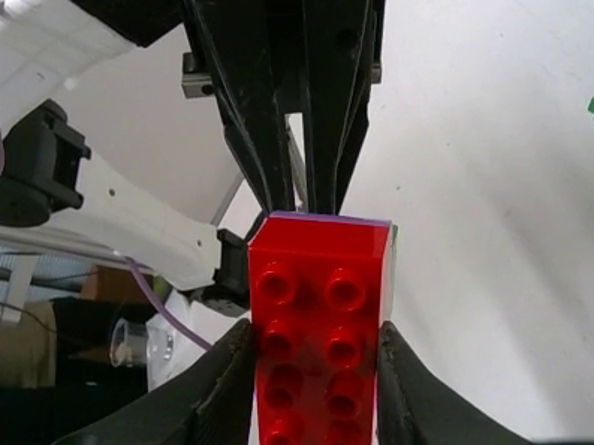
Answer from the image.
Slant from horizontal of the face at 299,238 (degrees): 65
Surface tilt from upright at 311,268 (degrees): 32
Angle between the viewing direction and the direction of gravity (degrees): 63
